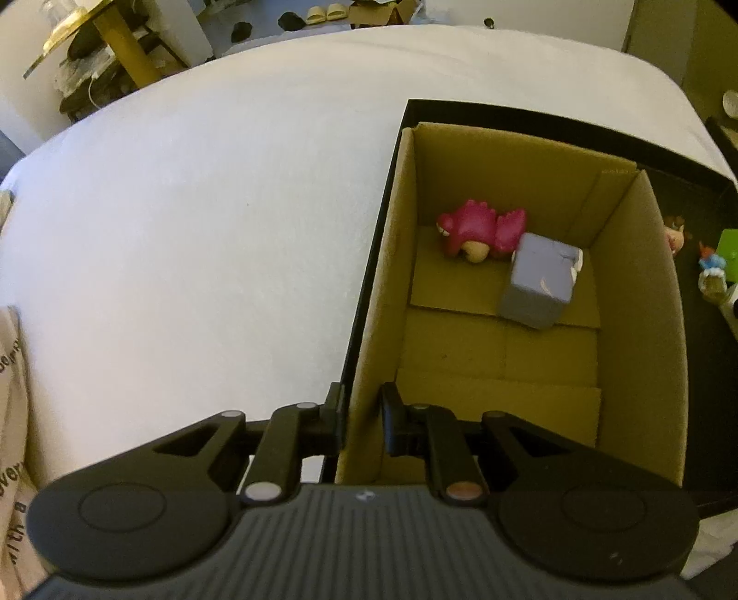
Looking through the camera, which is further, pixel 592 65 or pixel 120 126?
pixel 120 126

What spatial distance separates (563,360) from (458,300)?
84mm

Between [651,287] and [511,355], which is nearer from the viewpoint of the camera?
[651,287]

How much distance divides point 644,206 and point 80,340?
512 millimetres

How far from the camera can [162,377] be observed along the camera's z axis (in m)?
0.252

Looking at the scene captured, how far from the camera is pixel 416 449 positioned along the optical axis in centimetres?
9.5

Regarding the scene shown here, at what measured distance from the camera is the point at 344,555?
4.4cm

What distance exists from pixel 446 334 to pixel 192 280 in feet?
0.729

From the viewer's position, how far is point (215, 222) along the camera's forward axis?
0.303 meters

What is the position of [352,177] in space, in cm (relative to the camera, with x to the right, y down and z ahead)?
(-1.2, -11.8, 29.5)

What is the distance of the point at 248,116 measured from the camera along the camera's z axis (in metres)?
0.364

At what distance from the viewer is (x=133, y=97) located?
1.591 feet

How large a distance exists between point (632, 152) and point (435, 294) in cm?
27.9

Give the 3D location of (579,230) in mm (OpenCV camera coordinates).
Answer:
(152, -55, 206)

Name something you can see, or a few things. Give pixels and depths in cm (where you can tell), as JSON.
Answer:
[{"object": "cardboard box", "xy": [641, 323], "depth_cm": 14.8}, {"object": "white bed", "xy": [185, 208], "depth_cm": 32.0}, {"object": "black tray", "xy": [369, 296]}, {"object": "pink toy", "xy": [480, 229], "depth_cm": 20.6}, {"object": "grey block", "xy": [540, 279], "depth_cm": 17.6}]

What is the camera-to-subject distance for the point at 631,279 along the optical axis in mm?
161

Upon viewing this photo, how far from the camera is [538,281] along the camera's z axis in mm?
176

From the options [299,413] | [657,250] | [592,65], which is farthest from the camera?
[592,65]
